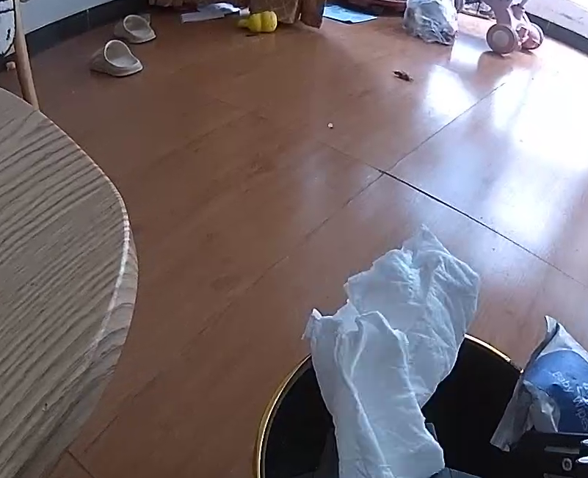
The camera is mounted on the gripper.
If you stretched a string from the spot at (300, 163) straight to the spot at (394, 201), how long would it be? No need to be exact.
22 centimetres
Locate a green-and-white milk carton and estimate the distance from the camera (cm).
Green-and-white milk carton not found
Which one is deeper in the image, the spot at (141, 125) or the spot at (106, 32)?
The spot at (106, 32)
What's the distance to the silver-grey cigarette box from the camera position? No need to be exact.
Not in frame
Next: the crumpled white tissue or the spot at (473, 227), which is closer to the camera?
The crumpled white tissue
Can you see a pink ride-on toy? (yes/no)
Yes
